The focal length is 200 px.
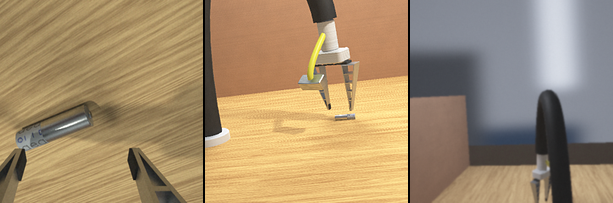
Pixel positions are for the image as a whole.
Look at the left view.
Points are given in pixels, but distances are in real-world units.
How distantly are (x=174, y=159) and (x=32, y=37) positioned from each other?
13.6 centimetres

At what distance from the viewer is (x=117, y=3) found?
0.313 feet

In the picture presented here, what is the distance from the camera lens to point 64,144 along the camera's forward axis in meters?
0.144

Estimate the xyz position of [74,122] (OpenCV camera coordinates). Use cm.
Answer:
(-1.6, 1.2, 11.6)

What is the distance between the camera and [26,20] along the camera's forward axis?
0.094 m

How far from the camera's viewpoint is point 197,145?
0.510 ft

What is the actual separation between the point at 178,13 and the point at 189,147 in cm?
9.8

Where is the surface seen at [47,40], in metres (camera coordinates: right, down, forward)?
(-0.028, -0.032, 0.101)

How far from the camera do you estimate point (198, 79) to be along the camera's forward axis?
4.86 inches

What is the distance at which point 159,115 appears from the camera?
13.6cm

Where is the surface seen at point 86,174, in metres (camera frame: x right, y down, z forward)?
(-0.013, 0.061, 0.165)

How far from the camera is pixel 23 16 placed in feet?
0.305

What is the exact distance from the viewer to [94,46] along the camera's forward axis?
0.105 m

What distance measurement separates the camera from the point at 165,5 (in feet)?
0.323
